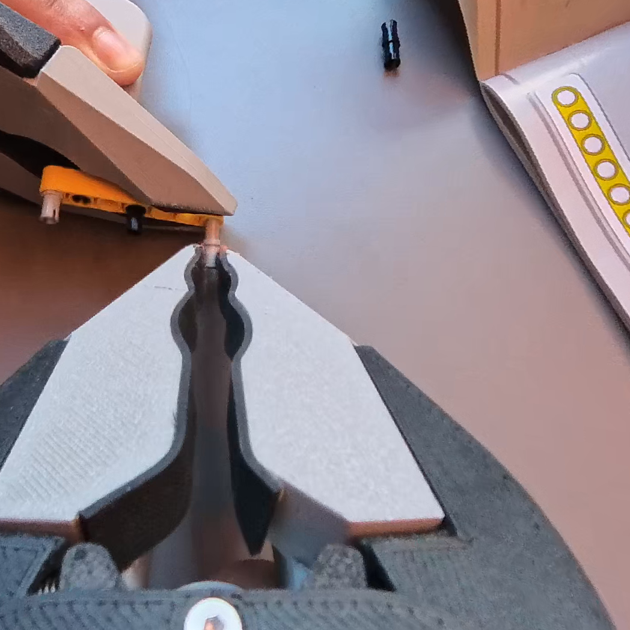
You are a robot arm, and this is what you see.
how far apart the table at pixel (290, 33) and the spot at (39, 583) roughly 18 centimeters
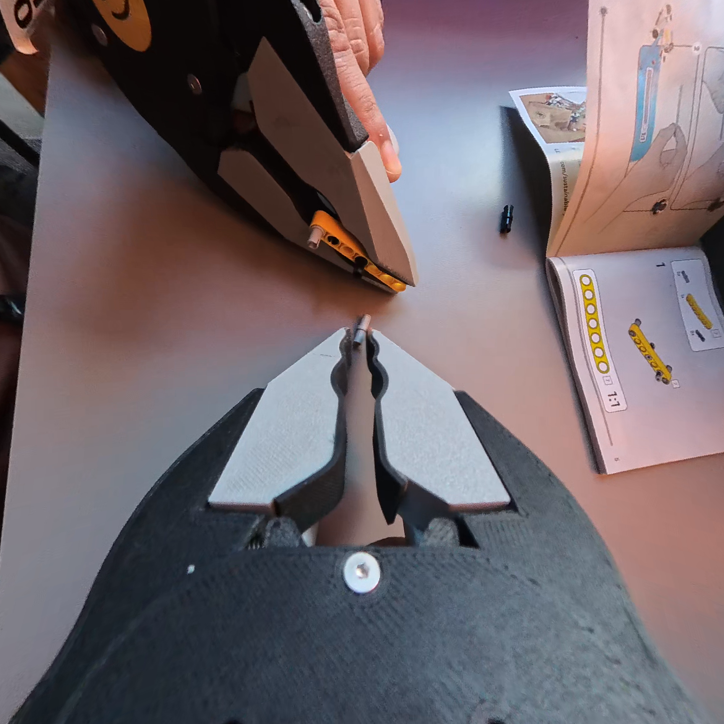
how far apart the loose black pin at pixel (506, 218) and the spot at (507, 441) roughly 15 centimeters
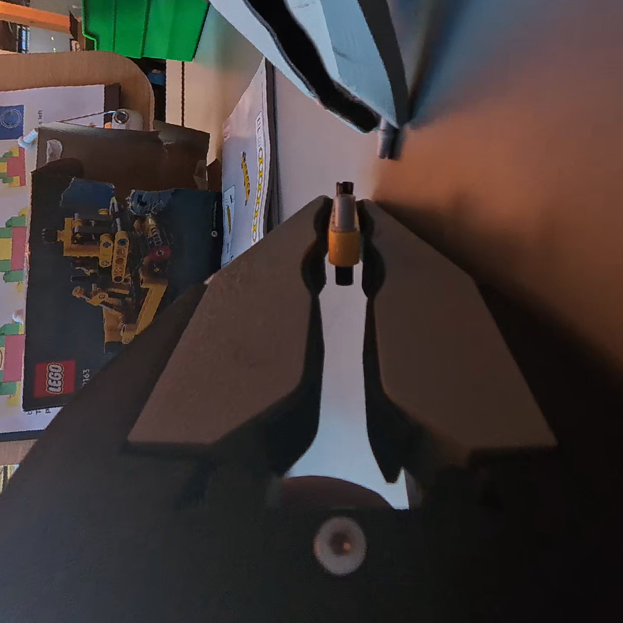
how far apart the yellow beam at pixel (342, 243) and the spot at (42, 279) roughly 24 centimeters
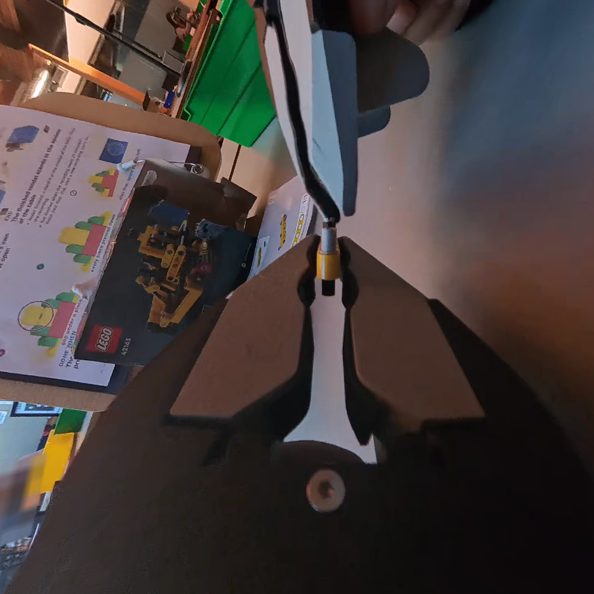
how far apart the printed sheet at pixel (32, 237) and the green bin at pixel (233, 73) roughly 28 centimeters
